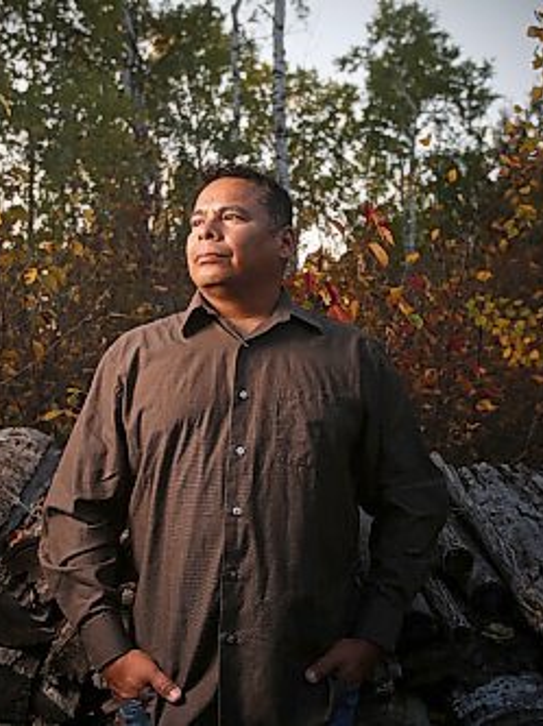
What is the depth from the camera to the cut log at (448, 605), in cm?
254.9
